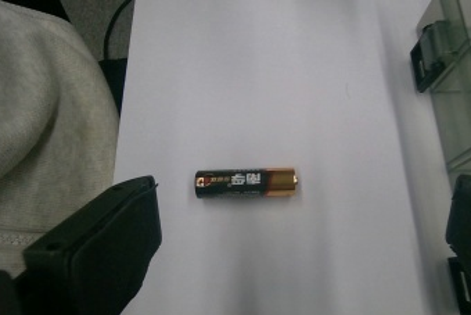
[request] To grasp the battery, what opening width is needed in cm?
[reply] Approx. 1.3 cm.
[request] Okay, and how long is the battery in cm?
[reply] Approx. 4.9 cm.
